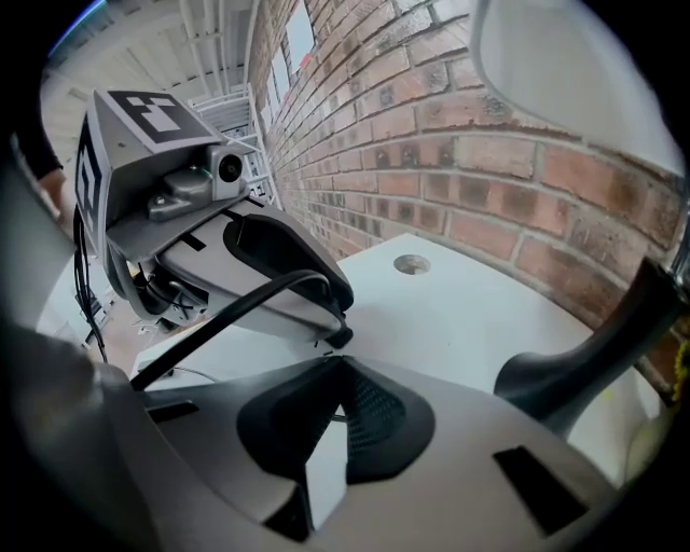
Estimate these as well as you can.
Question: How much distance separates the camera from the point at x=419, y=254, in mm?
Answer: around 260 mm

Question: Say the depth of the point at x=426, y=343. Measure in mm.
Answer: around 139 mm

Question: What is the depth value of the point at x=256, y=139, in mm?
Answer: around 1206 mm

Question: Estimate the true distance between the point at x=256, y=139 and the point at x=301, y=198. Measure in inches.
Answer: around 42.6 in

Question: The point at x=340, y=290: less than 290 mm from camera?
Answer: yes

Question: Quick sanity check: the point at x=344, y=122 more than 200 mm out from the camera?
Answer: yes

